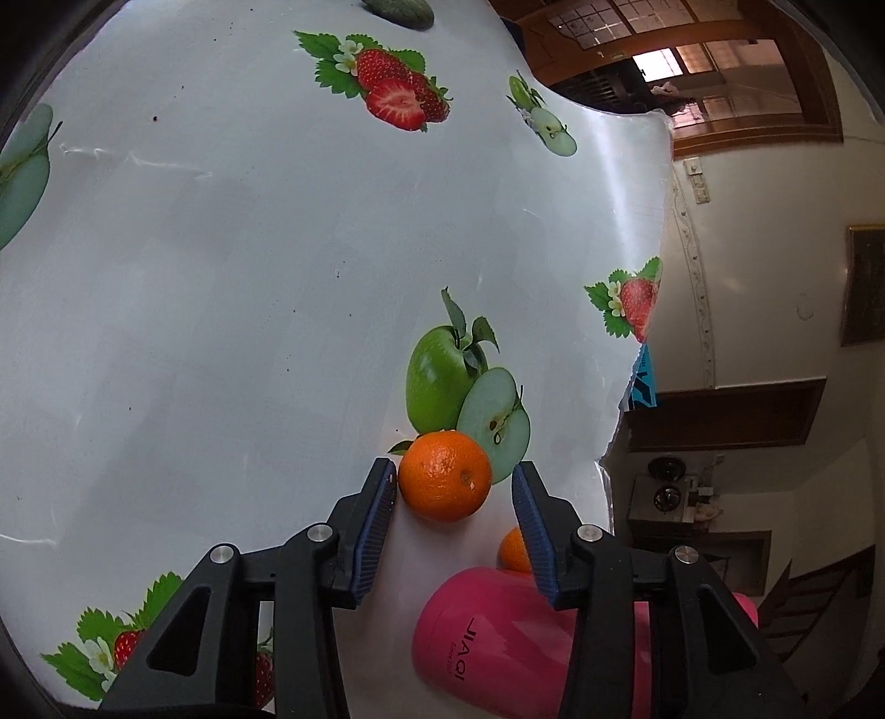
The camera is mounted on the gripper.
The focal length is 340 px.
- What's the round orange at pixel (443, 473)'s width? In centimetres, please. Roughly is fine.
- Something like 3 cm.
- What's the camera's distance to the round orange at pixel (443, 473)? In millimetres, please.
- 113 mm.
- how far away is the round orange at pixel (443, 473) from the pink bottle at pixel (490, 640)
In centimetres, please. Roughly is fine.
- Around 7 cm, point to point.
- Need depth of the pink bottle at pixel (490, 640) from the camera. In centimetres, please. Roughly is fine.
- Depth: 10 cm.
